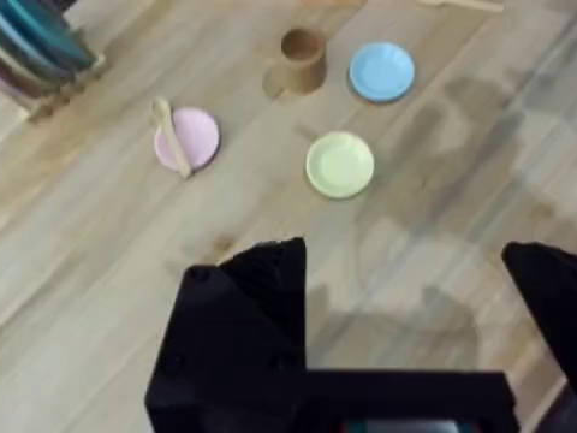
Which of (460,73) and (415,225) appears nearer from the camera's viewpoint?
(415,225)

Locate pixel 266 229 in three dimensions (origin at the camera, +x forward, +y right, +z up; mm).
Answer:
(509, -25, -15)

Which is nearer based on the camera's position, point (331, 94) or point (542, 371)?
point (542, 371)

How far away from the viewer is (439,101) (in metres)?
0.531

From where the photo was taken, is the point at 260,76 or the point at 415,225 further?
the point at 260,76

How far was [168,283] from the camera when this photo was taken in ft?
1.651

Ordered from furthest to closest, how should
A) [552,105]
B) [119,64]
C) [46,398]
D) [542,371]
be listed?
[119,64] > [552,105] > [46,398] > [542,371]

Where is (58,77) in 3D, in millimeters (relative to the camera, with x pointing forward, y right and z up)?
(538, -275, 166)

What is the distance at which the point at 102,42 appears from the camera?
0.603 m

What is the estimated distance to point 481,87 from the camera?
53.0 cm

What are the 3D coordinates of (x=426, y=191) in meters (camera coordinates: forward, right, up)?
(0.502, 0.160, 0.029)

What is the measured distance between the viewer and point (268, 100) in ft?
1.818

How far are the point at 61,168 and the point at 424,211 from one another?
1.459 ft

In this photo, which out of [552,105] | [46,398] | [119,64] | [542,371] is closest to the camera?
[542,371]

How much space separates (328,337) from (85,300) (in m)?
0.278

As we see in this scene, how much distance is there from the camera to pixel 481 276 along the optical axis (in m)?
0.471

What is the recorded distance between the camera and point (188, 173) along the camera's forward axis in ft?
1.721

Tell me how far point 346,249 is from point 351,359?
4.65 inches

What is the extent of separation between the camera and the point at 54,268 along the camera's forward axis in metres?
0.521

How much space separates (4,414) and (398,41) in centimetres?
62.9

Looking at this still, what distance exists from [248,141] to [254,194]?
6.9cm

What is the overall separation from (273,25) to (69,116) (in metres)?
0.289

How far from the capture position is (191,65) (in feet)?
1.901
